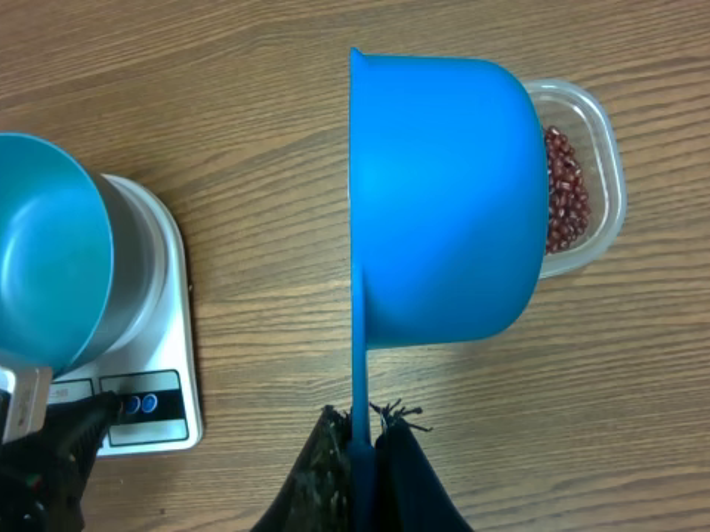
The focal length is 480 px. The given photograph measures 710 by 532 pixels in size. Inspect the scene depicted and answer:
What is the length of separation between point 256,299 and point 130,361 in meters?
0.106

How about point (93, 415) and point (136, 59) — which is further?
point (136, 59)

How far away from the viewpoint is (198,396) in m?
0.385

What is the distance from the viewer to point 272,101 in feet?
1.287

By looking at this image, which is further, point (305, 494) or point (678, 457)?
point (678, 457)

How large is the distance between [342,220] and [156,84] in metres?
0.204

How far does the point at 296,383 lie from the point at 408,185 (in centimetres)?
30.3

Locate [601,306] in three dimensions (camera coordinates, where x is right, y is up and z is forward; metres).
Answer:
(0.175, -0.029, 0.332)

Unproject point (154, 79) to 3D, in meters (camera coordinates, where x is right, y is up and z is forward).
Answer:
(-0.171, 0.160, 0.415)

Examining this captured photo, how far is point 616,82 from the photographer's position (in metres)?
0.341

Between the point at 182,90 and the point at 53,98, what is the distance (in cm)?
12.4

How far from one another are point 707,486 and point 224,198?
16.05 inches

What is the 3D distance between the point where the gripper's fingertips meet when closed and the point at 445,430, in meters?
0.273

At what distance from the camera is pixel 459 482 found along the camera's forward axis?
0.342 metres

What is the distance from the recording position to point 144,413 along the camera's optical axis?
0.374 m

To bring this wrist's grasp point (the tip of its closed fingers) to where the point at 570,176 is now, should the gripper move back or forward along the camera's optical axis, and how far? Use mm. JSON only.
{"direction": "forward", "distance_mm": 207}

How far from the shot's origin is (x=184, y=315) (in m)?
0.371

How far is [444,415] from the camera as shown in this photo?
13.68 inches

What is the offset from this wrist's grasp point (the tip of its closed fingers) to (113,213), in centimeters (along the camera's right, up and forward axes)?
(-15.1, 6.6, 20.3)

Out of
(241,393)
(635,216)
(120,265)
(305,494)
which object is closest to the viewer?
(305,494)

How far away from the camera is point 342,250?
14.64 inches

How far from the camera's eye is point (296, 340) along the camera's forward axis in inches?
14.69

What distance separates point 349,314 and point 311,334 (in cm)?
3.4

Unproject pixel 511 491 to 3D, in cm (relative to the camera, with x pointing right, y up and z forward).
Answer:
(11.1, -16.0, 33.4)

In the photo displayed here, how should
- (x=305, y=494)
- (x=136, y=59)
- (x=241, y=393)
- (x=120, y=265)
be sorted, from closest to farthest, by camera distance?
(x=305, y=494), (x=120, y=265), (x=241, y=393), (x=136, y=59)

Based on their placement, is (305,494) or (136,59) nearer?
(305,494)

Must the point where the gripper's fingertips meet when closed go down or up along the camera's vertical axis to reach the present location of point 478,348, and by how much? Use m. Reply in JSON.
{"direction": "down", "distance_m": 0.025}
